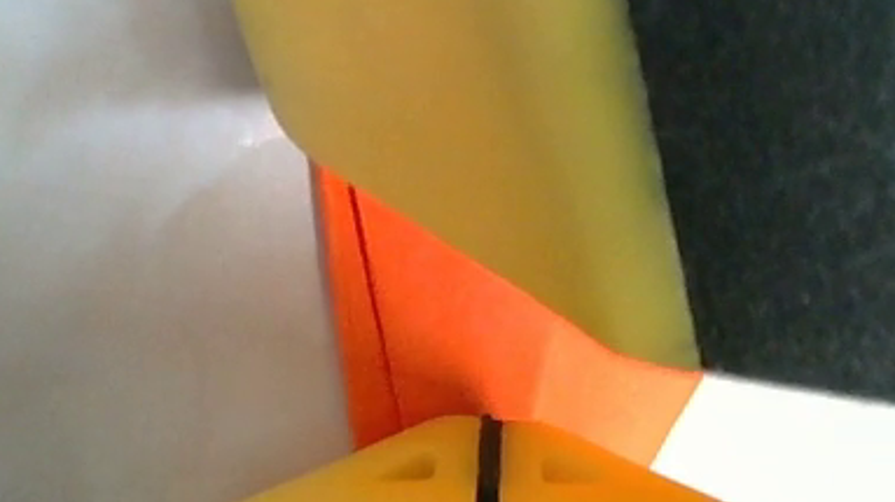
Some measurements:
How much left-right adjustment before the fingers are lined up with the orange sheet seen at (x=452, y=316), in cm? 0.4 left
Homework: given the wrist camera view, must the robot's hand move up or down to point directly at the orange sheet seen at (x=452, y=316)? up
